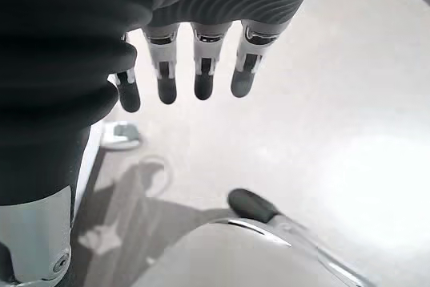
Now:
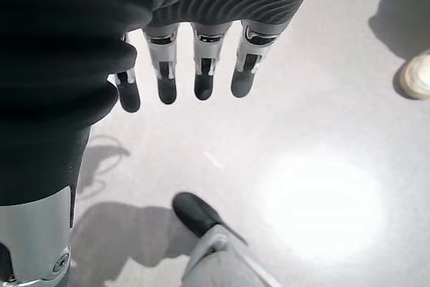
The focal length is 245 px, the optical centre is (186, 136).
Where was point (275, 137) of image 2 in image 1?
[321, 126]
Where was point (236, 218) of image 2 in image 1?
[291, 208]
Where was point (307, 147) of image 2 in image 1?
[354, 131]
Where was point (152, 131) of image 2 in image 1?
[198, 135]
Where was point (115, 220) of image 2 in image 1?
[178, 220]
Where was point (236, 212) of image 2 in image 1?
[290, 202]
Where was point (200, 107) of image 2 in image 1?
[240, 107]
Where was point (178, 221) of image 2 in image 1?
[236, 216]
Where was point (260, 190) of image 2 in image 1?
[312, 179]
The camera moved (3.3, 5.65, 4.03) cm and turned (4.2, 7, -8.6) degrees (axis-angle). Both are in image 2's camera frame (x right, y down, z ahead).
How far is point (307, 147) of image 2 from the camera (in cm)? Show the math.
In image 1: (354, 131)
Lens distortion: small
Without the rotation = (354, 131) rotated by (-4.2, -7, 8.6) degrees = (312, 170)
Shift in y = 170 - 147 = 23 px
Pixels from centre = 170 - 136 = 34 px
Depth = (focal length * move down - pixels from centre * move ahead) / shift = (245 * 5.65 - 34 * 4.03) / 23 = (1384.25 - 137.02) / 23 = 1247.23 / 23 = 54.2 cm
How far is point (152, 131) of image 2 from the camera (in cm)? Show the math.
In image 1: (198, 135)
Lens distortion: small
Without the rotation = (198, 135) rotated by (-4.2, -7, 8.6) degrees = (167, 153)
Shift in y = 153 - 131 = 22 px
Pixels from centre = 153 - 136 = 17 px
Depth = (focal length * move down - pixels from centre * move ahead) / shift = (245 * 5.65 - 17 * 4.03) / 22 = (1384.25 - 68.51) / 22 = 1315.74 / 22 = 59.8 cm
